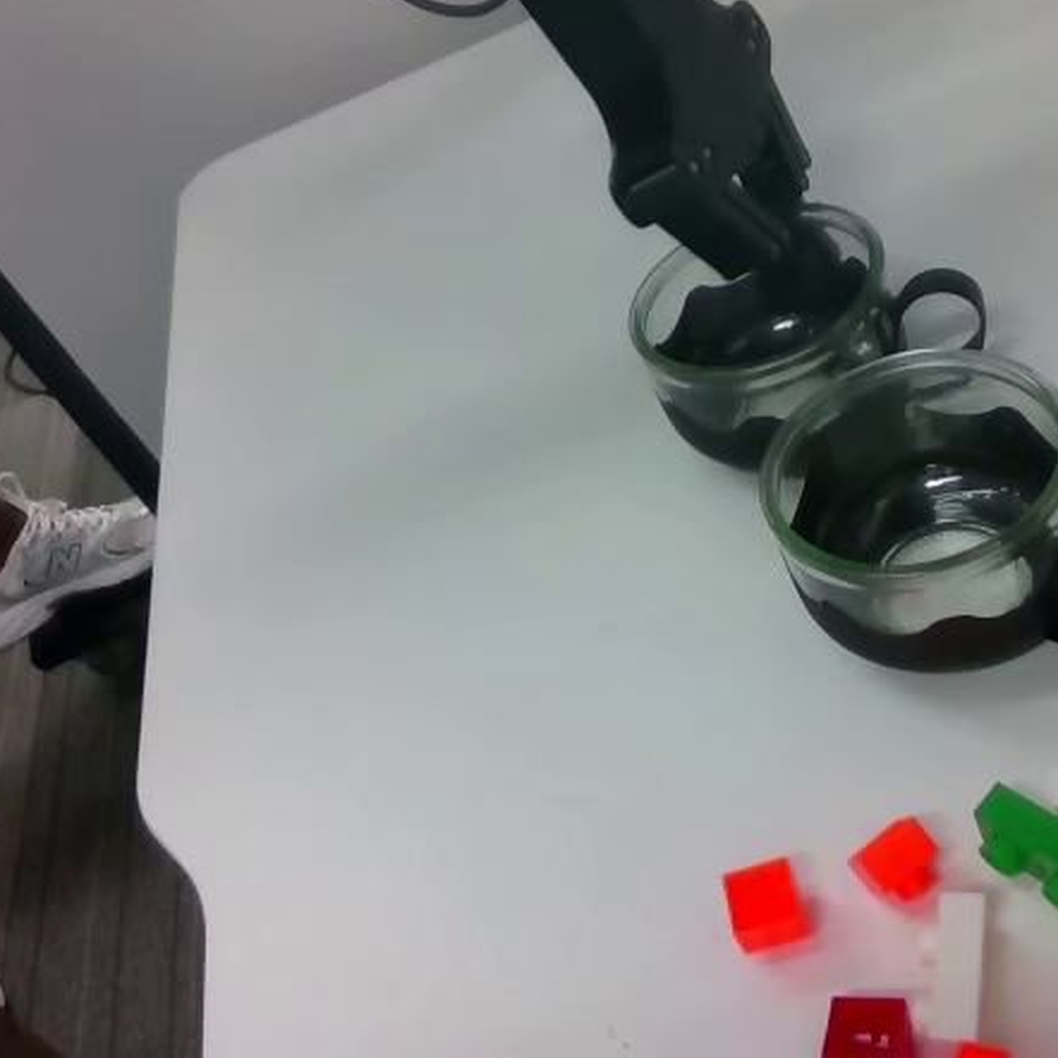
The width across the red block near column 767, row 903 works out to 1.6cm.
